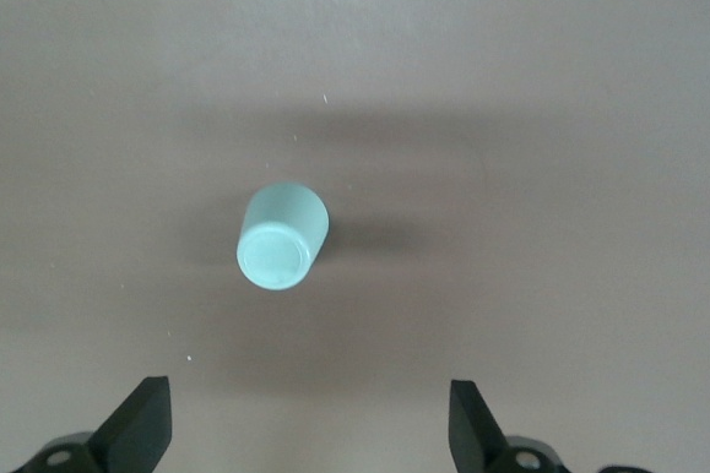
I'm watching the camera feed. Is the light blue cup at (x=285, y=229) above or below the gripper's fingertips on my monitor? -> above
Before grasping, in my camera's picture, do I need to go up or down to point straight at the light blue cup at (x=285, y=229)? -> up
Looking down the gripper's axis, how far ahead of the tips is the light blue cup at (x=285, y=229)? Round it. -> 20 cm
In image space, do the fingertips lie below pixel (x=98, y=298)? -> yes
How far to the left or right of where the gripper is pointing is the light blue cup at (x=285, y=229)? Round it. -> 3 cm to the left
